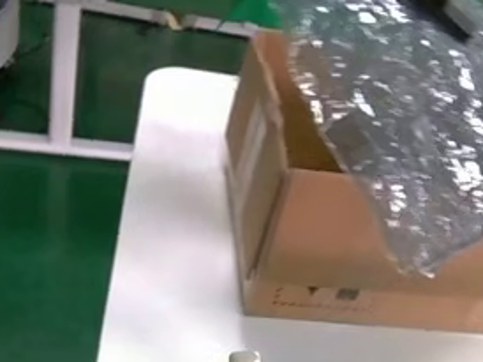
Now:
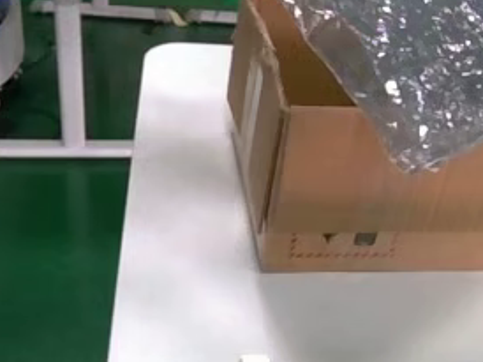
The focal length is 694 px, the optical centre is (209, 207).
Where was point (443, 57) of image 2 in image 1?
[446, 162]
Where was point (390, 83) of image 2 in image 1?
[396, 186]
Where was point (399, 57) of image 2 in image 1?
[406, 160]
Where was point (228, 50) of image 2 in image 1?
[230, 86]
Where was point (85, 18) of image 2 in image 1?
[83, 15]
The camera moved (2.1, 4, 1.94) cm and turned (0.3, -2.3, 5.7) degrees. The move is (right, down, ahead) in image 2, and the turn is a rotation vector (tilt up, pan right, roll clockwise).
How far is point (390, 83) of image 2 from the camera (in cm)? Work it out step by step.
In image 1: (396, 186)
Lens distortion: small
Corrected for the turn = (396, 186) rotated by (-0.3, 2.3, -5.7) degrees = (423, 169)
Disparity in y = 169 − 83 = 86 px
Pixels from centre = 169 − 207 = -38 px
Depth = (focal length × move down − pixels from centre × move ahead) / disparity = (694 × 4 − (-38) × 1.94) / 86 = (2776 − (-73.72)) / 86 = 2849.72 / 86 = 33.1 cm
